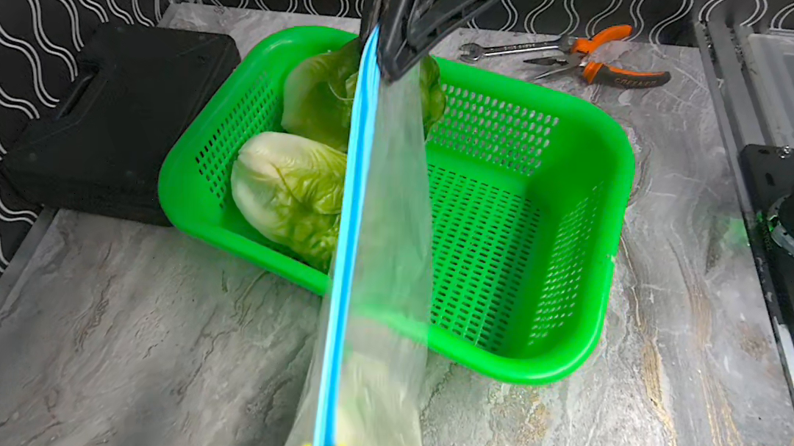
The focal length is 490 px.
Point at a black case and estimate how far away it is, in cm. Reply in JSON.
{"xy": [84, 161], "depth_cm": 49.0}
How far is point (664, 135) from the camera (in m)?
0.55
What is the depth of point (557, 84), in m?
0.60
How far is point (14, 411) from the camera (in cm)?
42.9
